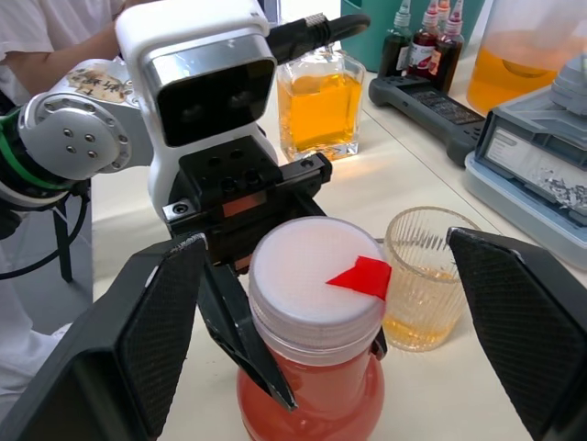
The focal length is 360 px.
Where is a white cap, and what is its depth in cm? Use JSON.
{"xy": [316, 323], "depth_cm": 8.4}
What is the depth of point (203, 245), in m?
0.10
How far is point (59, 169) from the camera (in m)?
0.21
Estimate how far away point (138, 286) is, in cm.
6.8
